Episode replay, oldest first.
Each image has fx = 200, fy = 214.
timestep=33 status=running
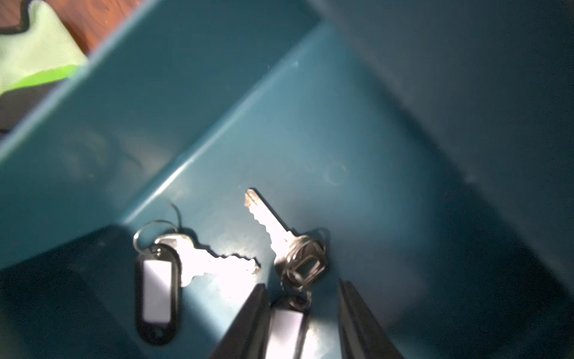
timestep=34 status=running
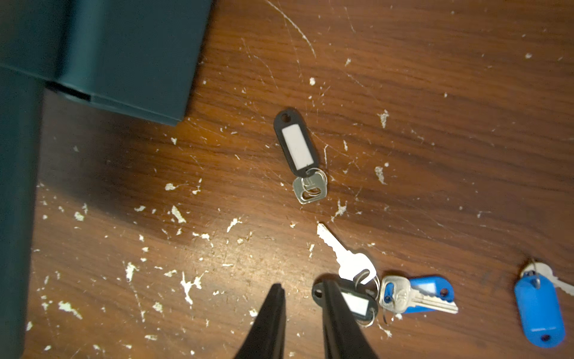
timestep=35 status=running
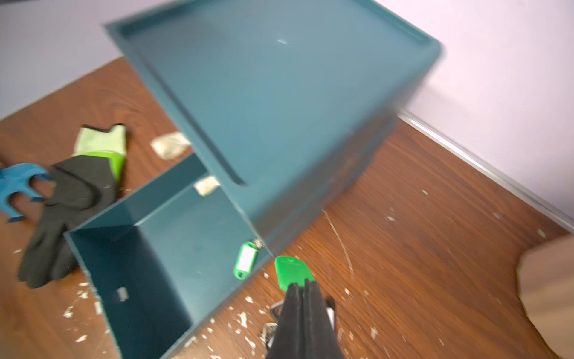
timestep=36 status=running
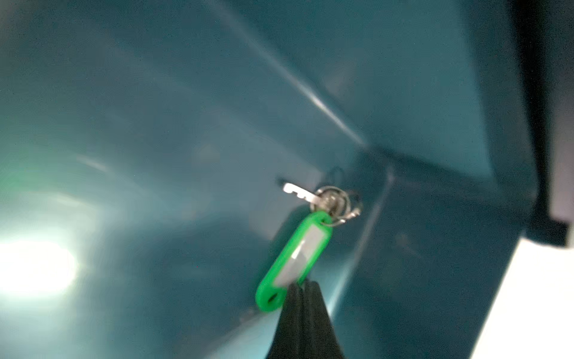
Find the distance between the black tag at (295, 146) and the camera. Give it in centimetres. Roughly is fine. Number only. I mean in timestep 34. 16
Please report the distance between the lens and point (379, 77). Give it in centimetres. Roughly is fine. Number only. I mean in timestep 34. 16
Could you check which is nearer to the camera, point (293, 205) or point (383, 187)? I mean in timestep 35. point (293, 205)
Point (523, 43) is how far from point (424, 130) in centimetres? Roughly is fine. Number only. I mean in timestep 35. 19
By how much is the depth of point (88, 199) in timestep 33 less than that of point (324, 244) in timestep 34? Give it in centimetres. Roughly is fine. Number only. 7
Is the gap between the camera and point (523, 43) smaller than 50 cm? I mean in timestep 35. Yes
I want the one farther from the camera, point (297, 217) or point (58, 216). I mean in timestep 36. point (297, 217)
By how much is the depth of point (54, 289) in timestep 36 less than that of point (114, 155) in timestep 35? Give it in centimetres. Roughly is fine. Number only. 30
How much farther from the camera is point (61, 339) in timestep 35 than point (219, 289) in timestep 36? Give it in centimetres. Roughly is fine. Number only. 17
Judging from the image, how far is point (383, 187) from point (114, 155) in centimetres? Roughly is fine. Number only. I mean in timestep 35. 50
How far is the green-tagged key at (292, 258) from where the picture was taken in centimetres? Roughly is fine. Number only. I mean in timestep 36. 10
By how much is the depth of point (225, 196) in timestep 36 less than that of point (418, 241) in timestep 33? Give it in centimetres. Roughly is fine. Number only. 2
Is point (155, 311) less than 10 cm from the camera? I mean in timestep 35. No
